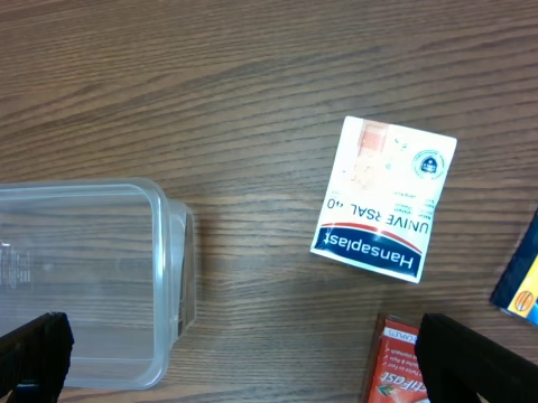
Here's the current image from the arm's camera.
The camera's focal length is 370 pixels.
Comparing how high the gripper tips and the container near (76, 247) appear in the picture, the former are lower.
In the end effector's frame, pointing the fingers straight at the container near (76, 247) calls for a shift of 15.8 centimetres left and 11.6 centimetres down.
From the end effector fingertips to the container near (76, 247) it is 29.9 centimetres.
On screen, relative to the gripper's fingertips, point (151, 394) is lower.
